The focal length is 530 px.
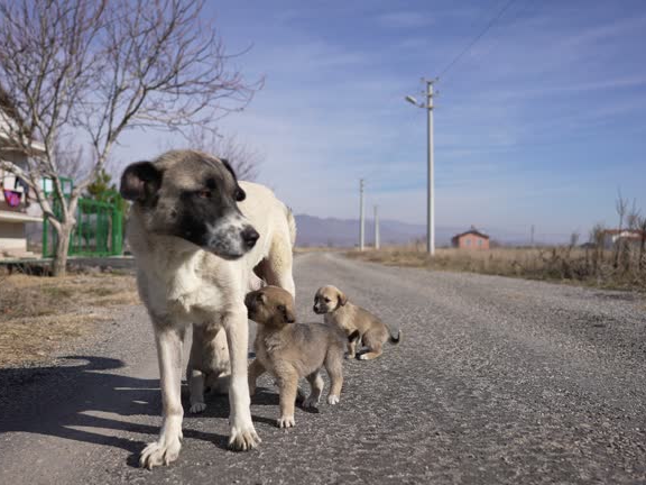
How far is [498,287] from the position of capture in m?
12.3

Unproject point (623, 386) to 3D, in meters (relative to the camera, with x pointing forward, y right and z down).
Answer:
(4.05, 2.31, 1.11)

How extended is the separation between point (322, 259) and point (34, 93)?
2471 cm

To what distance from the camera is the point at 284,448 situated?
118 inches

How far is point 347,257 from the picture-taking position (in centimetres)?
4751

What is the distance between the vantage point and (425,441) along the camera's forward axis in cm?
297

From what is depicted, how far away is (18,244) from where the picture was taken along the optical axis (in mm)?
29646

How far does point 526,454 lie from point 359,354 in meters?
3.13

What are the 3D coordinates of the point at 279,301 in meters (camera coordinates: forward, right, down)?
(3.91, -0.32, 0.44)

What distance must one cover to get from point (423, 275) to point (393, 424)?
15.1 m

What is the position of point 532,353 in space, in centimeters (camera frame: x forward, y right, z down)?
(531, 211, 112)

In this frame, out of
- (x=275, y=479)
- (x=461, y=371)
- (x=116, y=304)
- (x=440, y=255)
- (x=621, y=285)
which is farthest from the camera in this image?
(x=440, y=255)

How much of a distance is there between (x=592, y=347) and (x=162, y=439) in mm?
4587

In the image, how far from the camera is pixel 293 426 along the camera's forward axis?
342 centimetres

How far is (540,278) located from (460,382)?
12.3 m

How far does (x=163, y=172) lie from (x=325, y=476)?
1860mm

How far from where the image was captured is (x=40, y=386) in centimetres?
432

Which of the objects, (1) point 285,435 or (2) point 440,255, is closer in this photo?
(1) point 285,435

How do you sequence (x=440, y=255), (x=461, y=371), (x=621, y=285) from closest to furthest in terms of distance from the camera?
(x=461, y=371)
(x=621, y=285)
(x=440, y=255)

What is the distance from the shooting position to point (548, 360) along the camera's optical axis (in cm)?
497

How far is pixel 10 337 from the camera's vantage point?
5.93m

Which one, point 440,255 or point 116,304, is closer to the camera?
point 116,304

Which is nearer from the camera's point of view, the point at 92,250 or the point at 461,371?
the point at 461,371
